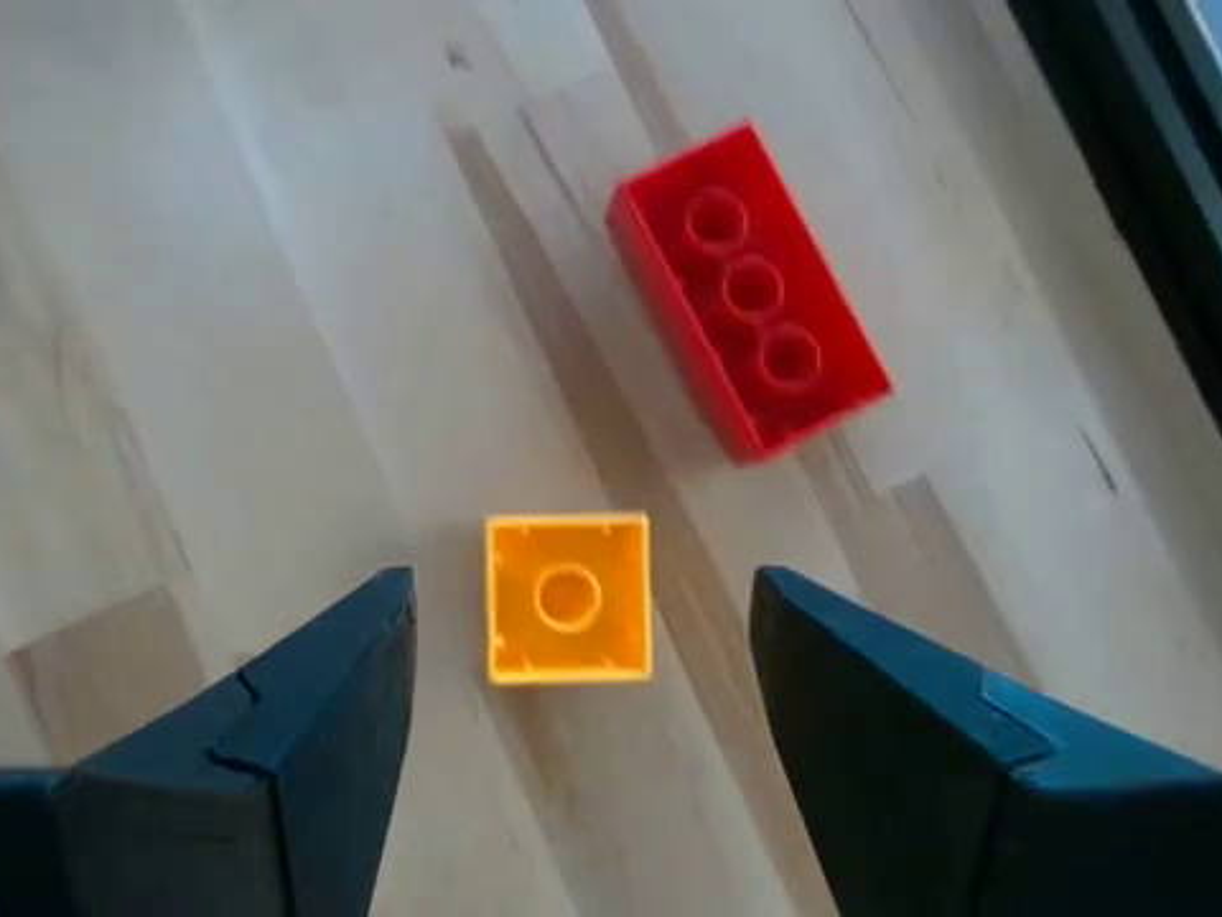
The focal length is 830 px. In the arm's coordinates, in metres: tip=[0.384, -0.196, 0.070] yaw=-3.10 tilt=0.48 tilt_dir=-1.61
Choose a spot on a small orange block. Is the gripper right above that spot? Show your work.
Small orange block: at (568, 599)
Spot straight below the gripper: (558, 589)
Gap right in the picture: about 0.002 m
Gap up in the picture: about -0.002 m
Picture right, in the arm's axes = (cos(yaw), sin(yaw)) = (cos(-3.10), sin(-3.10)) = (-0.999, -0.042)
Picture up, in the arm's axes = (-sin(yaw), cos(yaw)) = (0.042, -0.999)
Move = gap right * picture right + gap up * picture up = 0.002 * (-0.999, -0.042) + (-0.002) * (0.042, -0.999) = (-0.002, 0.002) m
New position = tip + move = (0.384, -0.196) + (-0.002, 0.002) = (0.382, -0.194) m
Length of the move = sqrt((-0.002)^2 + 0.002^2) = 0.003 m
Lined up (within 0.02 m)? 0.003 < 0.02, so yes
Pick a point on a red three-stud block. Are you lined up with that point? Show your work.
Red three-stud block: at (752, 286)
Spot straight below the gripper: (558, 589)
Gap right in the picture: about 0.041 m
Gap up in the picture: about 0.062 m
Picture right, in the arm's axes = (cos(yaw), sin(yaw)) = (cos(-3.10), sin(-3.10)) = (-0.999, -0.042)
Picture up, in the arm's axes = (-sin(yaw), cos(yaw)) = (0.042, -0.999)
Move = gap right * picture right + gap up * picture up = 0.041 * (-0.999, -0.042) + 0.062 * (0.042, -0.999) = (-0.038, -0.064) m
New position = tip + move = (0.384, -0.196) + (-0.038, -0.064) = (0.346, -0.260) m
Length of the move = sqrt((-0.038)^2 + (-0.064)^2) = 0.074 m
Lined up (within 0.02 m)? 0.074 >= 0.02, so no
